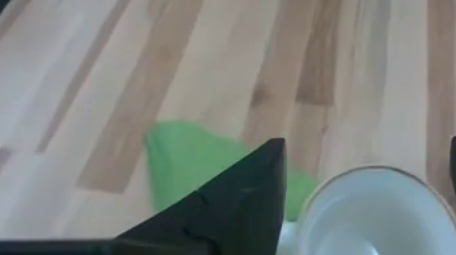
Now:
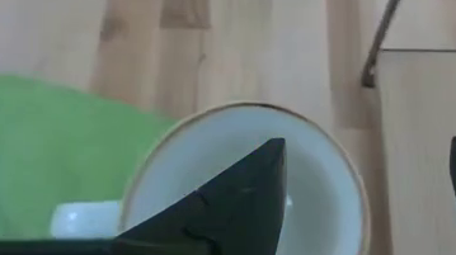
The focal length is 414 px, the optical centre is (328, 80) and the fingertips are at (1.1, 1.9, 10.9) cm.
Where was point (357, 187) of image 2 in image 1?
out of view
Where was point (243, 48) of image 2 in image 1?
[358, 126]
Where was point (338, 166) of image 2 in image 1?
[443, 225]
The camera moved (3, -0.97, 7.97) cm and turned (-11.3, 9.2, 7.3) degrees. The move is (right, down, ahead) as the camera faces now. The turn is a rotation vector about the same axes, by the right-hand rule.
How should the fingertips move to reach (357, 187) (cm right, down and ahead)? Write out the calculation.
In image 1: out of view, so can't triangulate
Depth ≈ 16.5 cm
Right of the camera = (x - centre x) · depth / focal length = (357 - 328) · 16.5 / 414 = 1.2 cm
Down from the camera = (y - centre y) · depth / focal length = (187 - 80) · 16.5 / 414 = 4.3 cm
Offset = (right, down, depth) - fingertips = (1.2, 4.3, 16.5) - (1.1, 1.9, 10.9) = (0.1, 2.4, 5.6) cm
Is that point where the fingertips would close? no
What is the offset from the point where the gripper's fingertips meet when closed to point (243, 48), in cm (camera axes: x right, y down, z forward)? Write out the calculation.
In image 1: (358, 126)
Lens distortion: small
Corrected for the turn = (358, 126) rotated by (11.3, -9.2, -7.3) degrees = (292, 44)
Shift in x = 292 - 243 = 49 px
Pixels from centre = 292 - 328 = -36 px
Depth = (focal length · move right - pixels from centre · move ahead) / shift = (414 · 3 - (-36) · 7.97) / 49 = (1242 - (-286.92)) / 49 = 1528.92 / 49 = 31.2 cm
Right of the camera = (x - centre x) · depth / focal length = (243 - 328) · 31.2 / 414 = -6.4 cm
Down from the camera = (y - centre y) · depth / focal length = (48 - 80) · 31.2 / 414 = -2.4 cm
Offset = (right, down, depth) - fingertips = (-6.4, -2.4, 31.2) - (1.1, 1.9, 10.9) = (-7.5, -4.3, 20.3) cm
Is that point where the fingertips would close? no
